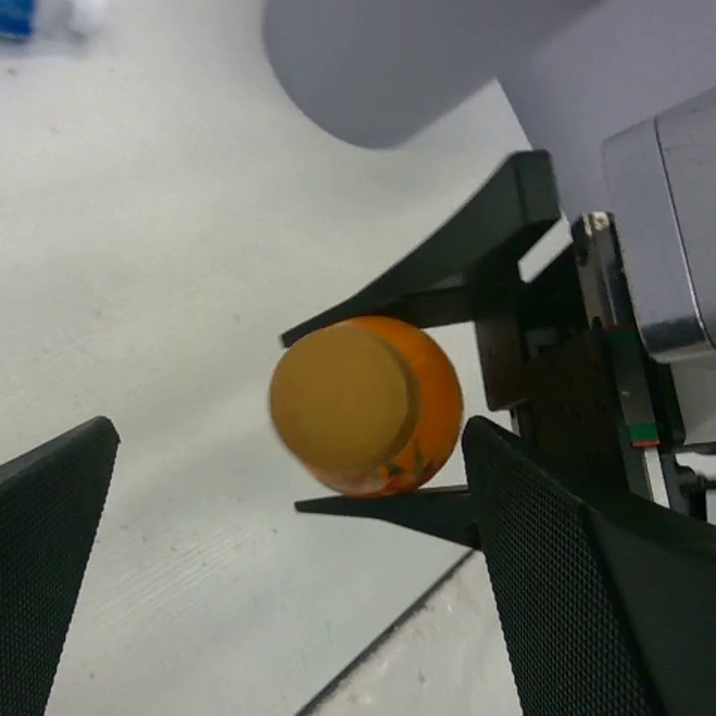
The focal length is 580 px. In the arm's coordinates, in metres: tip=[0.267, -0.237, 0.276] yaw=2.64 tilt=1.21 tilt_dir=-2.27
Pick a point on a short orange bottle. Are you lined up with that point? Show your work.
Short orange bottle: at (364, 404)
Going straight down, the gripper lands at: (99, 516)
Error right in the picture: about 0.018 m
Error up in the picture: about 0.015 m
Picture right, in the arm's axes = (cos(yaw), sin(yaw)) = (cos(2.64), sin(2.64)) = (-0.877, 0.481)
Picture up, in the arm's axes = (-sin(yaw), cos(yaw)) = (-0.481, -0.877)
Move = error right * picture right + error up * picture up = 0.018 * (-0.877, 0.481) + 0.015 * (-0.481, -0.877) = (-0.023, -0.004) m
New position = tip + move = (0.267, -0.237) + (-0.023, -0.004) = (0.244, -0.241) m
Distance to move = sqrt((-0.023)^2 + (-0.004)^2) = 0.023 m
Lined up (within 0.02 m)? 0.023 >= 0.02, so no
